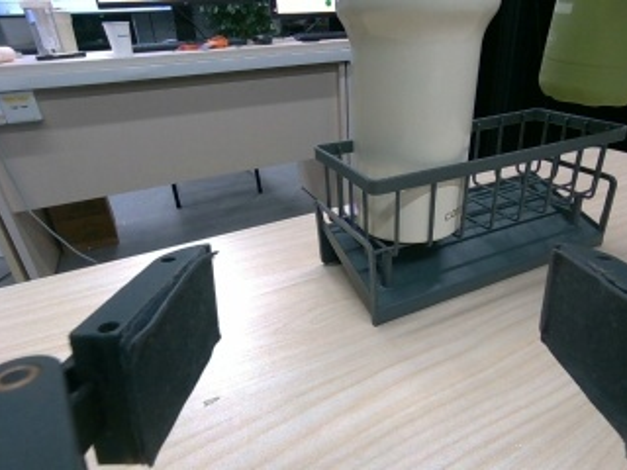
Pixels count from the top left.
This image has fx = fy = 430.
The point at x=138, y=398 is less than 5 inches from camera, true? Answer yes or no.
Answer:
Yes
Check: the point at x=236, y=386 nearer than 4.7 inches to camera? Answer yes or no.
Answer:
No
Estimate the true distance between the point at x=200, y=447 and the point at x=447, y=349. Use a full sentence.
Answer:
A straight line from the point at x=200, y=447 to the point at x=447, y=349 would be 6.0 inches long.
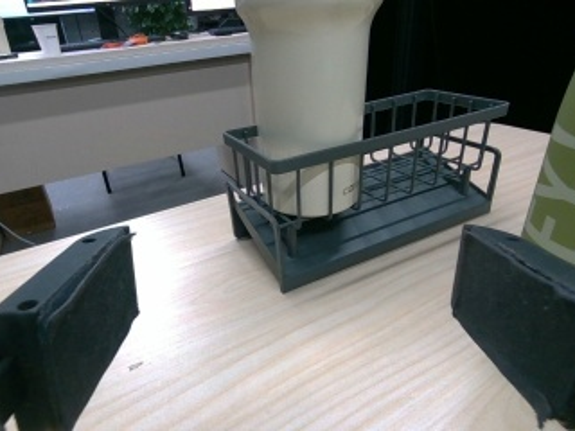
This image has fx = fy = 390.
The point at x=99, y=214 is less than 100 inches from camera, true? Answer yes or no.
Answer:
Yes
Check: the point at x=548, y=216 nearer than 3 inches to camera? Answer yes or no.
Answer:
No
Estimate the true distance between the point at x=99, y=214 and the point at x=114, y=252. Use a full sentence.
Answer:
A straight line from the point at x=99, y=214 to the point at x=114, y=252 would be 76.6 inches long.
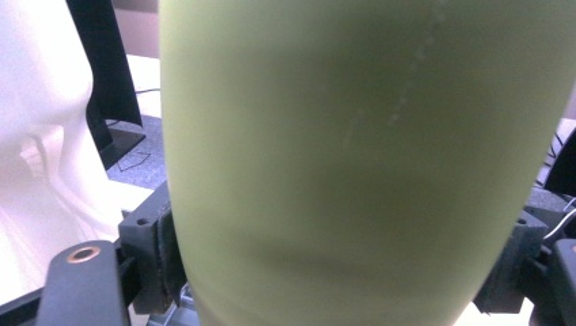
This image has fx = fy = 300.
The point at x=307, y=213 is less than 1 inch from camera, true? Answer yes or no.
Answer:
No
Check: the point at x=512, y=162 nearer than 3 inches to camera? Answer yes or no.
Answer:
Yes
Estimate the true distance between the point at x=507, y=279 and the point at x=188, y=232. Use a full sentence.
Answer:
A straight line from the point at x=507, y=279 to the point at x=188, y=232 would be 3.1 inches long.
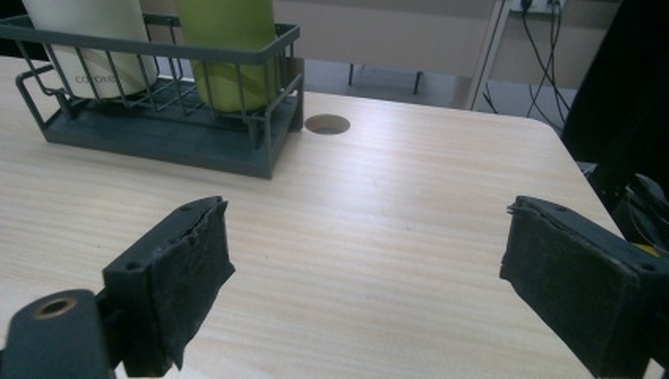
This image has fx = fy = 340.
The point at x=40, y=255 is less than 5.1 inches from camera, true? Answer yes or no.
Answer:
No
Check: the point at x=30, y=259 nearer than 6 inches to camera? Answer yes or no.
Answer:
No
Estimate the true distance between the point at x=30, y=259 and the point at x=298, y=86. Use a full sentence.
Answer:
A straight line from the point at x=30, y=259 to the point at x=298, y=86 would be 9.5 inches long.
